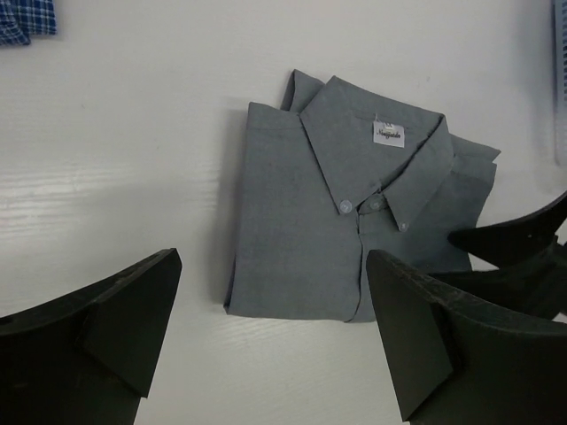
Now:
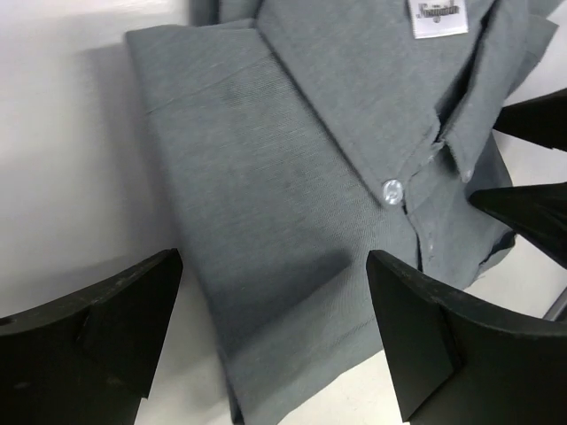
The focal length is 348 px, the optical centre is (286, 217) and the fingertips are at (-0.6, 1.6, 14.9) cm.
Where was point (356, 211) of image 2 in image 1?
[324, 208]
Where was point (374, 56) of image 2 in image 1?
[347, 140]
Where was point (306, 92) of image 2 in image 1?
[312, 145]
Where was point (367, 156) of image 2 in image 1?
[336, 183]
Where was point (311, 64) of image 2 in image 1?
[317, 135]
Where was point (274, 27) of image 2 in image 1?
[305, 117]
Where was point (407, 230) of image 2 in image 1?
[356, 242]
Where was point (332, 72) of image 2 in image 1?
[326, 140]
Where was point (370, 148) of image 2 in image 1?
[338, 180]
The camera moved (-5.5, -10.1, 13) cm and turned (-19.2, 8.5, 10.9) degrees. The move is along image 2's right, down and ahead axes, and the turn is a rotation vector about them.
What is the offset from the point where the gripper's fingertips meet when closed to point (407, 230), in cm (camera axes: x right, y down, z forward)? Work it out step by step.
Same point in image 1: (356, 242)
Lens distortion: small
Corrected for the turn = (356, 242) rotated by (19.2, -8.5, -10.9) degrees = (297, 115)
Parallax in y = 115 - 230 = -115 px
Pixels from centre = 115 - 217 = -102 px
Depth = (focal length * move down - pixels from centre * move ahead) / parallax = (348 * (-10.1) - (-102) * 13) / (-115) = (-3514.8 - (-1326)) / (-115) = -2188.8 / (-115) = 19.0 cm
Right of the camera = (x - centre x) * depth / focal length = (407 - 286) * 19.0 / 348 = 6.6 cm
Down from the camera = (y - centre y) * depth / focal length = (230 - 217) * 19.0 / 348 = 0.7 cm
Offset = (right, down, depth) - fingertips = (6.6, 0.7, 19.0) - (-0.6, 1.6, 14.9) = (7.2, -0.9, 4.1) cm
Is that point where the fingertips would close? no
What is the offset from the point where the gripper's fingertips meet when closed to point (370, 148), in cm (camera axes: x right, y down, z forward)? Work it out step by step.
Same point in image 1: (338, 180)
Lens distortion: small
Corrected for the turn = (338, 180) rotated by (19.2, -8.5, -10.9) degrees = (268, 49)
Parallax in x = 268 - 370 = -102 px
Pixels from centre = 268 - 286 = -18 px
Depth = (focal length * move right - pixels from centre * move ahead) / parallax = (348 * (-5.5) - (-18) * 13) / (-102) = (-1914 - (-234)) / (-102) = -1680 / (-102) = 16.5 cm
Right of the camera = (x - centre x) * depth / focal length = (370 - 286) * 16.5 / 348 = 4.0 cm
Down from the camera = (y - centre y) * depth / focal length = (148 - 217) * 16.5 / 348 = -3.3 cm
Offset = (right, down, depth) - fingertips = (4.0, -3.3, 16.5) - (-0.6, 1.6, 14.9) = (4.6, -4.9, 1.6) cm
Is that point where the fingertips would close? no
